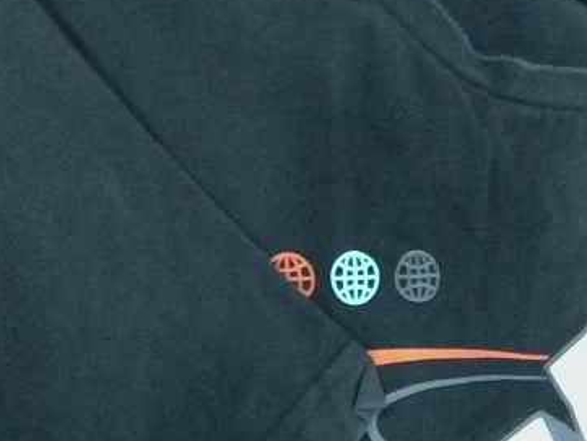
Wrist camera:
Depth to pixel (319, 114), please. Roughly 0.252 metres.
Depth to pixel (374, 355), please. Roughly 0.249 metres.
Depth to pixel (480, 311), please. Roughly 0.264 metres.
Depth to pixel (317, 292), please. Roughly 0.244 metres.
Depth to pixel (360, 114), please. Roughly 0.256 metres.
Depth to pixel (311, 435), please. Roughly 0.234 metres.
